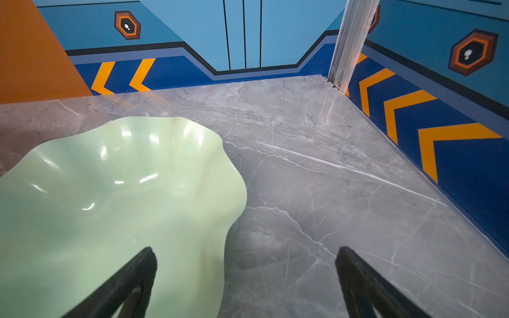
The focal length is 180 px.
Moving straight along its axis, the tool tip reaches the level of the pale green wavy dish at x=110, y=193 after 101 mm.
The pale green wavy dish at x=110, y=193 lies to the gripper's left.
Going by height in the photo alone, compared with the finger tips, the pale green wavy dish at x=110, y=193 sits higher.
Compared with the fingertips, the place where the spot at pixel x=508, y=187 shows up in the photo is higher.
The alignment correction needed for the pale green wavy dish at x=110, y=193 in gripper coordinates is 161 mm to the left and 40 mm down.
